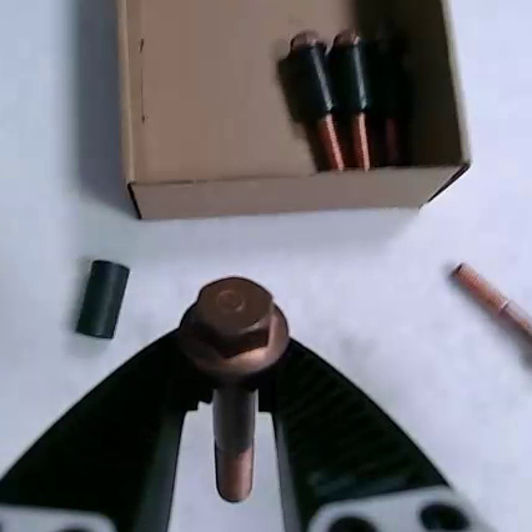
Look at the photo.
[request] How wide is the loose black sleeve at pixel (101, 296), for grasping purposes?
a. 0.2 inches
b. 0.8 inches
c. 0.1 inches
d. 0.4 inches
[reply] b
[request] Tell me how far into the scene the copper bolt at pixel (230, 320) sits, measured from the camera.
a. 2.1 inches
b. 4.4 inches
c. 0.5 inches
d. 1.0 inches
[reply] b
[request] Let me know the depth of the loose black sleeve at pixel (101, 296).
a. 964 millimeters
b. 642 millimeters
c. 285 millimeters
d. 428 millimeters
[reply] c
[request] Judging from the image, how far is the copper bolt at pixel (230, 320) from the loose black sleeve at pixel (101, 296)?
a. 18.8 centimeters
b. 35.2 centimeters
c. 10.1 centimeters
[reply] a
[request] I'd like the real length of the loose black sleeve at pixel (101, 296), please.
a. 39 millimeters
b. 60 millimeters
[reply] a
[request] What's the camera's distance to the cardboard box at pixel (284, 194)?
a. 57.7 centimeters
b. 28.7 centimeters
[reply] b
